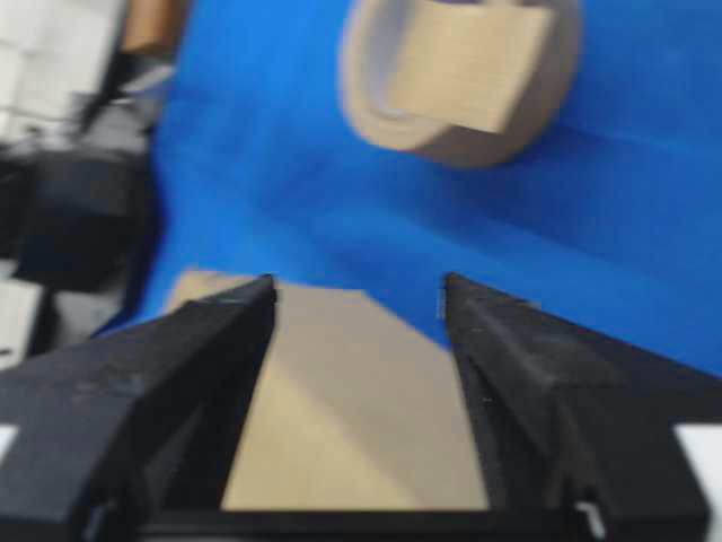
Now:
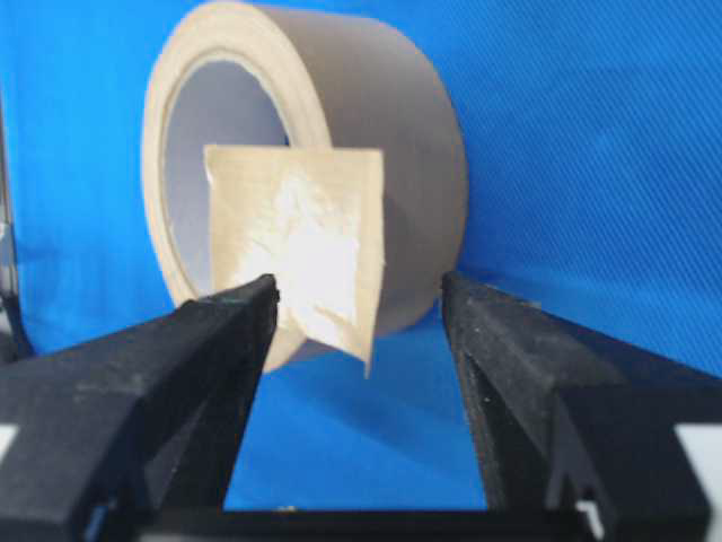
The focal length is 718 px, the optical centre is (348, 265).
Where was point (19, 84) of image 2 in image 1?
out of view
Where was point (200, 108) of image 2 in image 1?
out of view
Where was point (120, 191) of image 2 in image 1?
[285, 56]
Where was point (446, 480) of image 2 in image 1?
[486, 268]
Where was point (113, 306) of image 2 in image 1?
[247, 143]
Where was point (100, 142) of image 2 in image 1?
[280, 18]
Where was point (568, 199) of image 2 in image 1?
[625, 89]
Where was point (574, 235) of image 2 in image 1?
[623, 112]
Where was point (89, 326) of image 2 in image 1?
[218, 158]
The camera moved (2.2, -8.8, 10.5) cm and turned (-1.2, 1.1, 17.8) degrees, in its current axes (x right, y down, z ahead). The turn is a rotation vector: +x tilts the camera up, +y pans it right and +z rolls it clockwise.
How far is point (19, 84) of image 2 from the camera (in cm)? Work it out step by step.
In image 1: out of view, so can't triangulate
Estimated depth ≈ 43.9 cm
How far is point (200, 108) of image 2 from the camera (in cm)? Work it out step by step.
In image 1: out of view, so can't triangulate
Estimated depth ≈ 22.4 cm
